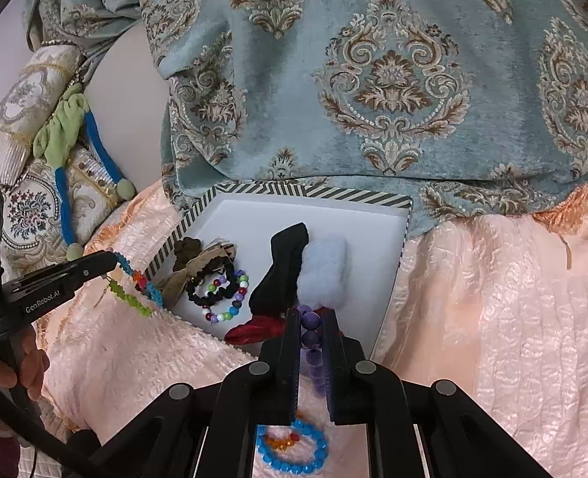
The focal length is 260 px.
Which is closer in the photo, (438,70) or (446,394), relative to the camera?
(446,394)

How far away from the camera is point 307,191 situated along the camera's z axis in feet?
1.171

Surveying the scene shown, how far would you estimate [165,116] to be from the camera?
44.7cm

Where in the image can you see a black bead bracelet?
[215,286]

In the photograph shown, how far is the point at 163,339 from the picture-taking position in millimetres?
284

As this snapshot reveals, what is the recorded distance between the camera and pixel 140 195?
0.606 meters

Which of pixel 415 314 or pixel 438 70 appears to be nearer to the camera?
pixel 415 314

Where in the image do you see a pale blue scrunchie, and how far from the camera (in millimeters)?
[328,269], 239 millimeters

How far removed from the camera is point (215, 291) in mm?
317

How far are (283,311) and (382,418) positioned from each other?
196 millimetres

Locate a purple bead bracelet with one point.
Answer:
(308,323)

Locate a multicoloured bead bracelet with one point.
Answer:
(231, 311)

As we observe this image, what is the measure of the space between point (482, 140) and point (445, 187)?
86 mm

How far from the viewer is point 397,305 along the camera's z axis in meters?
0.238

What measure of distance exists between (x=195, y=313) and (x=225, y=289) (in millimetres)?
55

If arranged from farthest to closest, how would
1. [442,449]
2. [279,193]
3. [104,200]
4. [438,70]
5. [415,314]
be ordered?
1. [104,200]
2. [279,193]
3. [438,70]
4. [415,314]
5. [442,449]

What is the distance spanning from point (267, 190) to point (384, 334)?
26.7cm

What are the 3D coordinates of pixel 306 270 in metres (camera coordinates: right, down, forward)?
(0.013, 0.030, 0.251)

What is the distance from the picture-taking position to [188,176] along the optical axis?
478mm

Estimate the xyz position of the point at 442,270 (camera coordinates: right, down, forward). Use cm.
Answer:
(14.5, 3.0, 22.2)

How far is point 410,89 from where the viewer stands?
269mm
